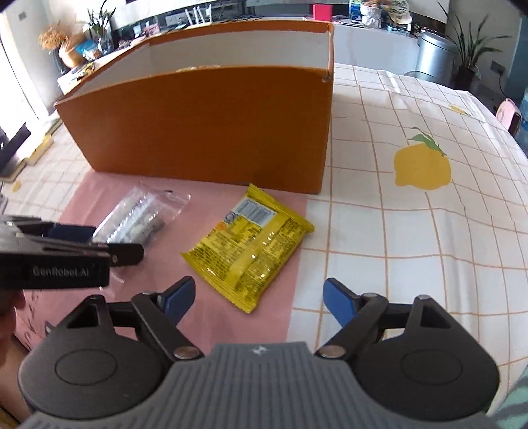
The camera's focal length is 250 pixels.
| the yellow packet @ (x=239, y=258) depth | 17 cm |
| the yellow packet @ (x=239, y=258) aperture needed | 8 cm |
